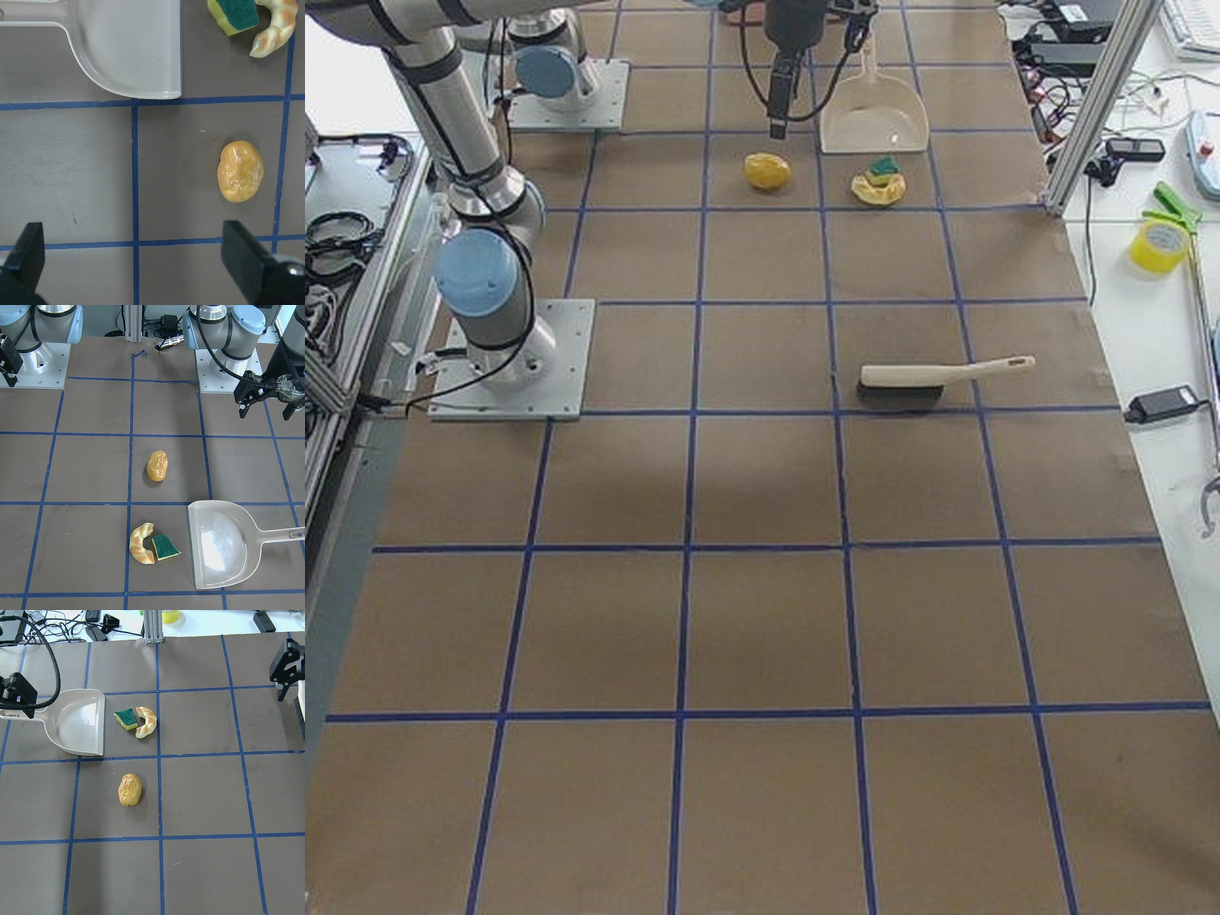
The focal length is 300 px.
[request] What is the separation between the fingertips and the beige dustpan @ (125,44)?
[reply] 34.7 centimetres
